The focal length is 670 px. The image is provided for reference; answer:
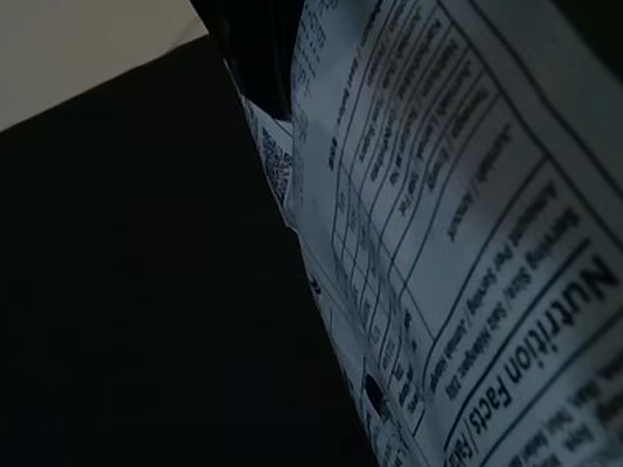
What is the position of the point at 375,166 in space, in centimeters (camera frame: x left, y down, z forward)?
(-0.7, -0.8, 7.6)

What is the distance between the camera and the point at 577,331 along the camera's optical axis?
2.73 inches

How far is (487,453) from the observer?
75 mm

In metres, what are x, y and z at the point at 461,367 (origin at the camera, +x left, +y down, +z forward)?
(-0.016, 0.014, 0.074)

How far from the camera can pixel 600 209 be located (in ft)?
0.216

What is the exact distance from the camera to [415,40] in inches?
2.61

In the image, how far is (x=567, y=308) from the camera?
70 mm

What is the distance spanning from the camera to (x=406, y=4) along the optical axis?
66 mm

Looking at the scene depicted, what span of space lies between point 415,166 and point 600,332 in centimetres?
2.5

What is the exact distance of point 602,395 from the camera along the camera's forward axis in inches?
2.68

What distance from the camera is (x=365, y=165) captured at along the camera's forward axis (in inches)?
3.07

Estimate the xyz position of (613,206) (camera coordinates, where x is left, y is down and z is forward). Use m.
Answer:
(-0.030, -0.003, 0.065)

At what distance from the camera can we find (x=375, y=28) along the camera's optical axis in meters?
0.070

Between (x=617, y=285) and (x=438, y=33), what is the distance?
30 mm
